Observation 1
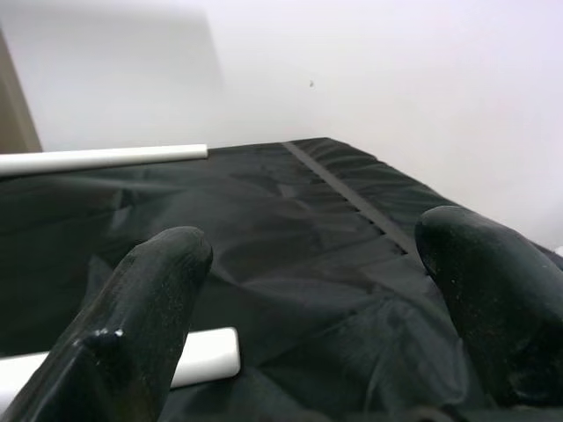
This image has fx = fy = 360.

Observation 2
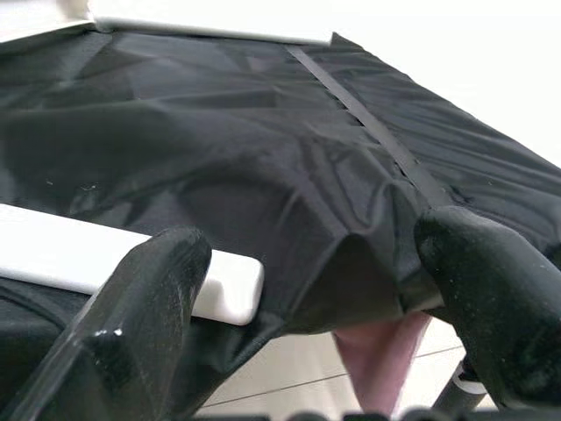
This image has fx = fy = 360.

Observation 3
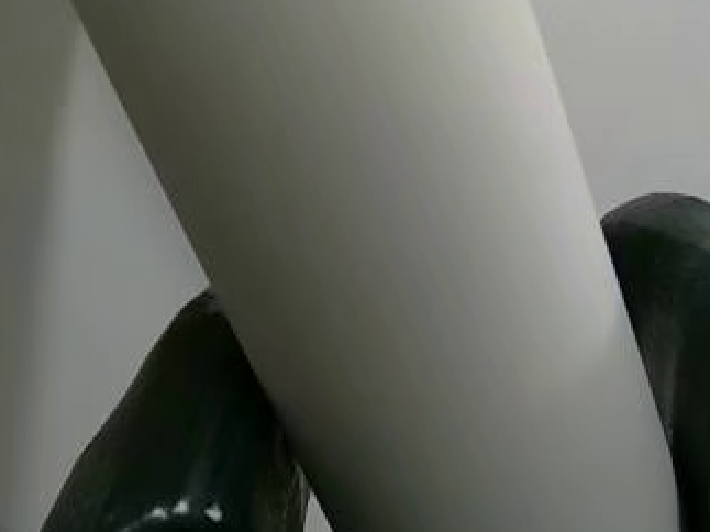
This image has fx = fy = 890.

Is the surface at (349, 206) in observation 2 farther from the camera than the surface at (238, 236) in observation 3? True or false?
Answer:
True
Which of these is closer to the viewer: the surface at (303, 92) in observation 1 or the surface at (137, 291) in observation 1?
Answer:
The surface at (137, 291) in observation 1
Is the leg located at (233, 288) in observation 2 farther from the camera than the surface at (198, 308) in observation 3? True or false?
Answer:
True
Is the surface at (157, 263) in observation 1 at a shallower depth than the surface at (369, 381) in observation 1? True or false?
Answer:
True
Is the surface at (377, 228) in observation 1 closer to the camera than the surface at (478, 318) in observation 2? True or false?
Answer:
False
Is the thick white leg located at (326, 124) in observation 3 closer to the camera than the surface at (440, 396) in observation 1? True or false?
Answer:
True
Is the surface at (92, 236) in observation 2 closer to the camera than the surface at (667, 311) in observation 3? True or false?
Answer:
False
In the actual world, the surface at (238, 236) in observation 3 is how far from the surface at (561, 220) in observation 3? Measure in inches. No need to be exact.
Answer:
Around 1 inch
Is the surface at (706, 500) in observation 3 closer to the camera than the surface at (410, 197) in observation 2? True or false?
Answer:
True
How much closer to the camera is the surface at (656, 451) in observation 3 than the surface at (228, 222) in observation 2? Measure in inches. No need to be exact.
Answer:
3 inches
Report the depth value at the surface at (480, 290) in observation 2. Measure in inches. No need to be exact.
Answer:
Around 3 inches
